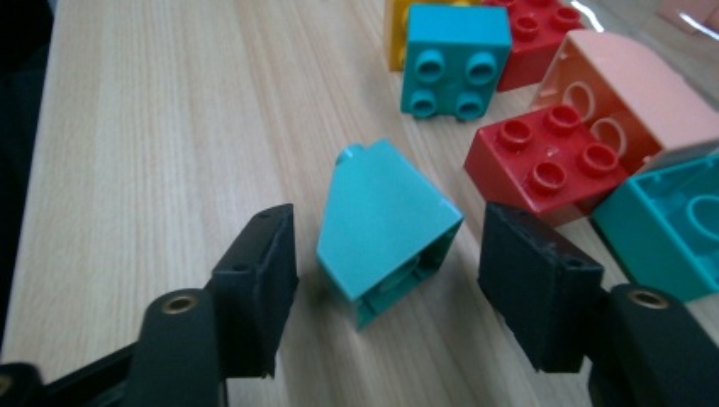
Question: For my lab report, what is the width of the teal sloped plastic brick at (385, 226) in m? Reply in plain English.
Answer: I'd say 0.031m.

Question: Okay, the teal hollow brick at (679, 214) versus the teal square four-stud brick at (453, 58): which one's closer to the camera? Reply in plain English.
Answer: The teal hollow brick sits closer.

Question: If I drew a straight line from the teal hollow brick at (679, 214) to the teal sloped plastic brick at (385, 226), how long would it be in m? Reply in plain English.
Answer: About 0.076m, straight-line.

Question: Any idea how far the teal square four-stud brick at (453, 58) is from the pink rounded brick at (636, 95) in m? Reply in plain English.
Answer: The distance is about 0.051m.

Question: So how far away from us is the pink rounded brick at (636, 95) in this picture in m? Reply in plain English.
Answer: Its depth is about 0.098m.

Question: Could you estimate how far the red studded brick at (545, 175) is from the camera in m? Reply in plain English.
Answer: 0.102m, roughly.

